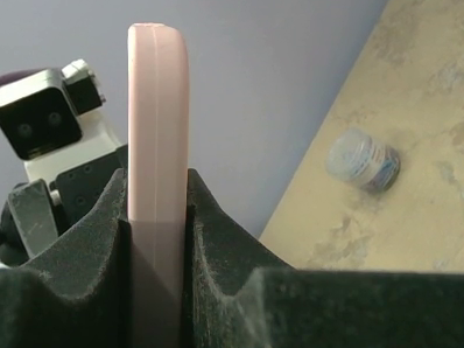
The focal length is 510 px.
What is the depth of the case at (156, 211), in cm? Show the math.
Actual size: about 1.2 cm
Edge pixels: (127, 211), (185, 212)
Size in pixels = sqrt((185 - 127)^2 + (212 - 211)^2) = 58 px
Distance = focal length * actual size / size in pixels = 510 * 1.2 / 58 = 10.6 cm
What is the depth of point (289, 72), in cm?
76.6
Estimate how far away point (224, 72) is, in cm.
75.7
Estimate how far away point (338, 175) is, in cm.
54.4
